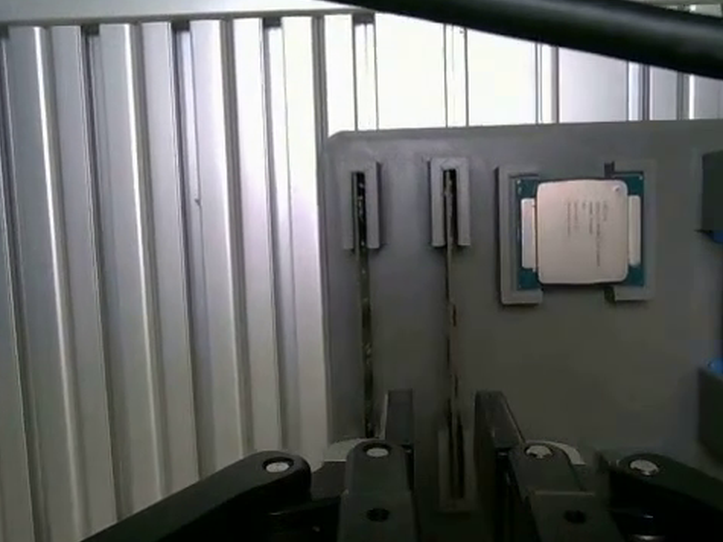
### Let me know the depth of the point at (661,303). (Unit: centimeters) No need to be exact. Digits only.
25

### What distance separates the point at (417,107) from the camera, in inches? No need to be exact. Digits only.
10

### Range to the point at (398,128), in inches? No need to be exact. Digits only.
10

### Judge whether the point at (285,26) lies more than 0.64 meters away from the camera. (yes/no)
No

